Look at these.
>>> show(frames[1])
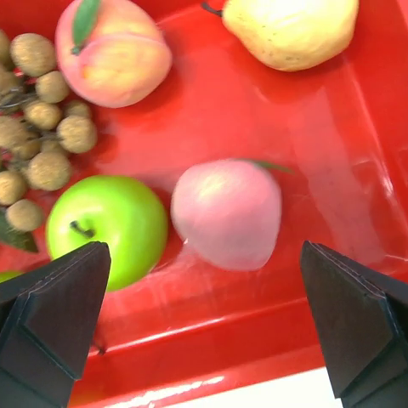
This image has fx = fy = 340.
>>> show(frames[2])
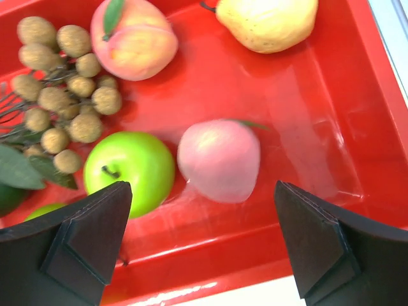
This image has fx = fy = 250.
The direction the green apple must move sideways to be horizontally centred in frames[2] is right.
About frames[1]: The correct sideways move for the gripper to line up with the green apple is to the left.
